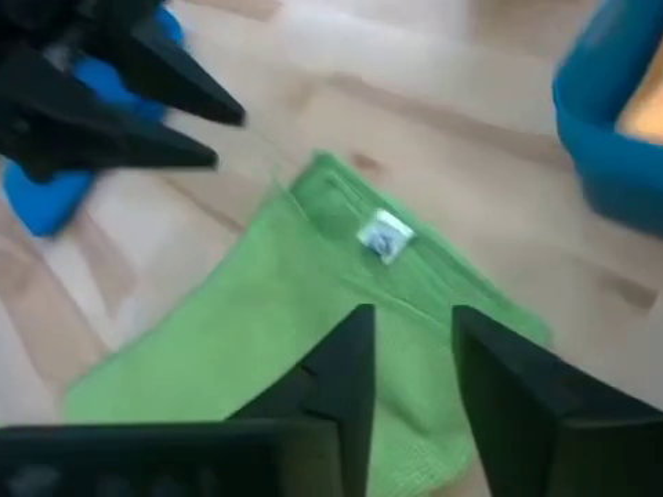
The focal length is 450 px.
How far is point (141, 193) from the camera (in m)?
0.314
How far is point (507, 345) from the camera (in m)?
0.081
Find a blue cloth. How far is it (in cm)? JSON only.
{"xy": [44, 205], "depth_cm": 33.2}
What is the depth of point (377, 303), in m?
0.209
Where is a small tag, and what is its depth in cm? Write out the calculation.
Location: (386, 235)
Edge pixels: (372, 251), (398, 220)
Size in pixels = sqrt((398 - 372)**2 + (251 - 220)**2) = 40 px
Physical size ~ 2.0 cm
Distance from the camera = focal length * physical size / size in pixels = 450 * 2.0 / 40 = 22.5 cm
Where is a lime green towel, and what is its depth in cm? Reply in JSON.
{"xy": [296, 275], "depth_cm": 23.3}
